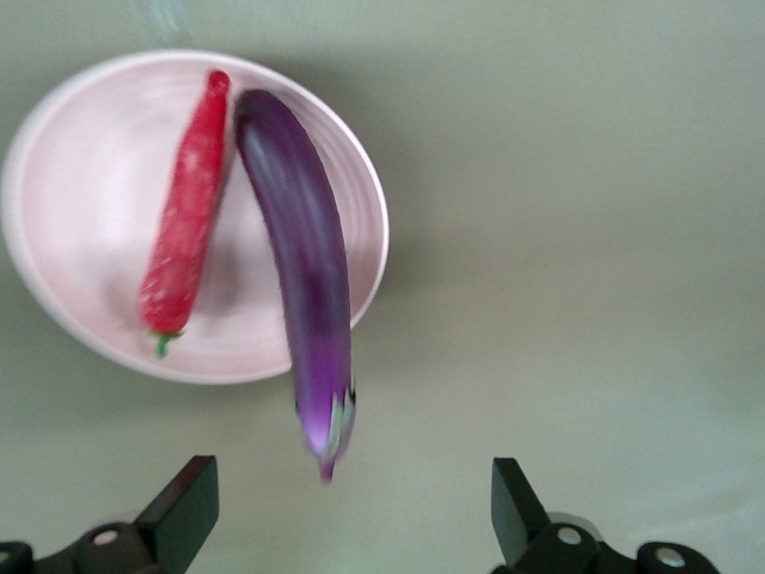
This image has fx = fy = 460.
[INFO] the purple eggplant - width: 4 centimetres
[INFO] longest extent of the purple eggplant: 21 centimetres
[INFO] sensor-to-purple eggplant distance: 23 centimetres
